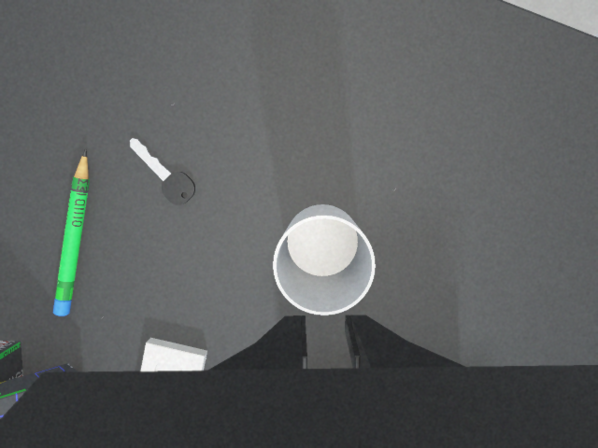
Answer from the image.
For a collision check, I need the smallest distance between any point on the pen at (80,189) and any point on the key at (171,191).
28 mm
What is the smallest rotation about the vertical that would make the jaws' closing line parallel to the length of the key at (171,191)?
47 degrees
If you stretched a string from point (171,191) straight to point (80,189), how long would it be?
57 mm
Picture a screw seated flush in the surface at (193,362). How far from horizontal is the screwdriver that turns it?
90 degrees
